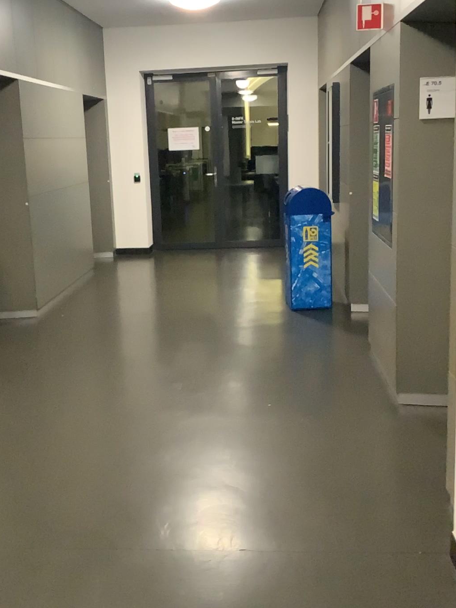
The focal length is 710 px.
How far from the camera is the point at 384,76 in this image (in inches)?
163

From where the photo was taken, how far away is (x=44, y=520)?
9.64ft

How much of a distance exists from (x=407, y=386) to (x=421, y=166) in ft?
4.01

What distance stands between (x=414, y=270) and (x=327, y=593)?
200 cm

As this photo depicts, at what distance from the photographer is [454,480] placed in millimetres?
2465

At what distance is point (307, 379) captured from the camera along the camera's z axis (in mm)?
4495

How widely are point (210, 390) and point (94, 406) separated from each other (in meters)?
0.71

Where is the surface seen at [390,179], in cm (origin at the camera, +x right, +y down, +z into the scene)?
(89, -68, 386)

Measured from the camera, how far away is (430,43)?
353 centimetres

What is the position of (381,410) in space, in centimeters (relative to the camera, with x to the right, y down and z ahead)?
(84, 58, 400)

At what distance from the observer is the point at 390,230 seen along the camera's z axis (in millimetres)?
3896

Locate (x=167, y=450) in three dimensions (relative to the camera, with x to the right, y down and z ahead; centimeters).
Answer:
(-30, 72, 357)

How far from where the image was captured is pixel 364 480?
3.22 m

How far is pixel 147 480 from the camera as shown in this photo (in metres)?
3.26

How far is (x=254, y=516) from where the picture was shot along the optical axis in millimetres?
2944
